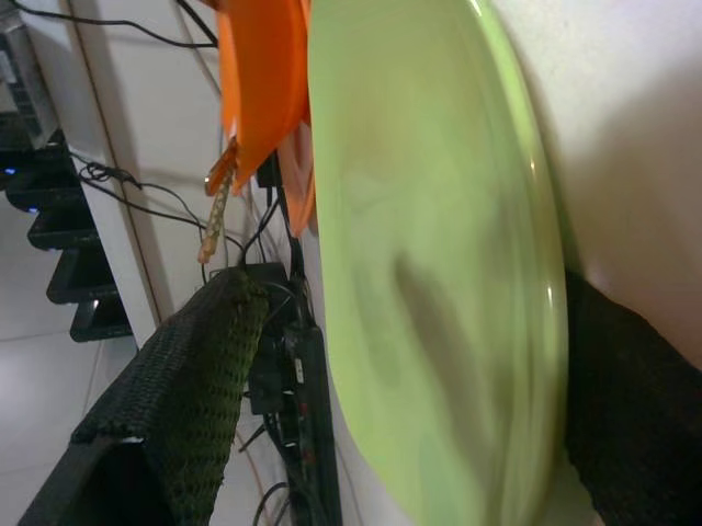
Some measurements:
depth at the spot at (636, 113):
74 mm
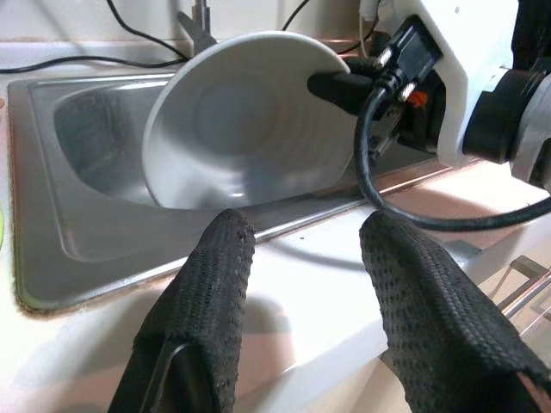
depth at the spot at (385, 182):
244 mm
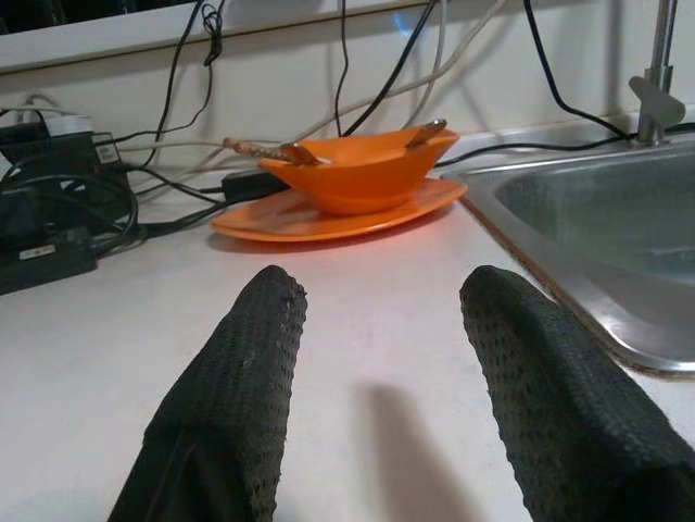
depth at the spot at (196, 370):
66 mm
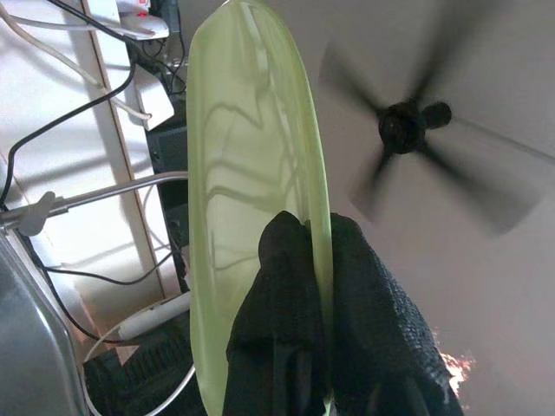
depth at the spot at (79, 34):
458 mm
